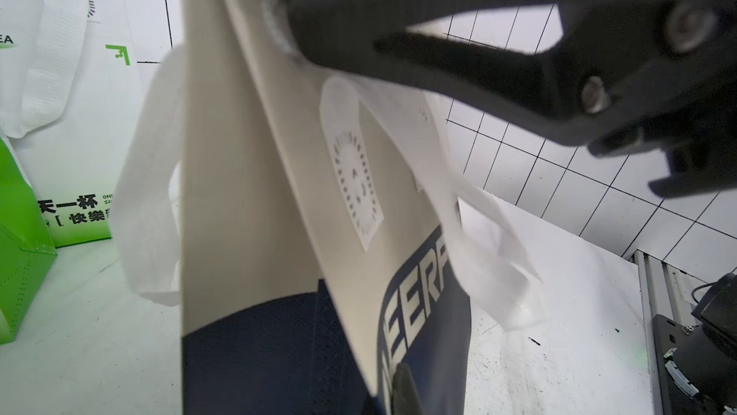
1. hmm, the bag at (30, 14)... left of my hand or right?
left
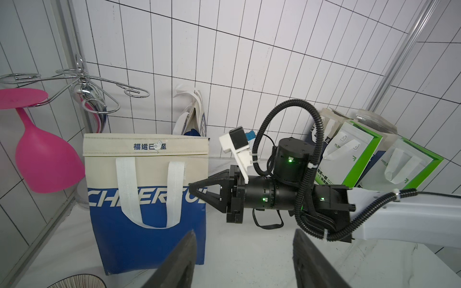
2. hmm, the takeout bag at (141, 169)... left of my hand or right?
left
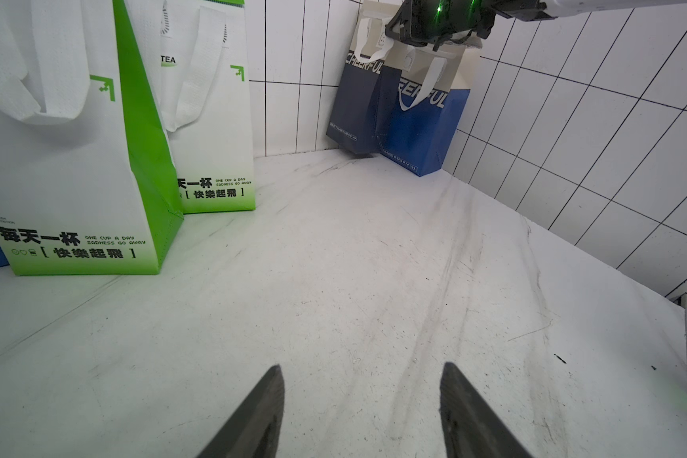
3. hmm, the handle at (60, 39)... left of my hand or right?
left
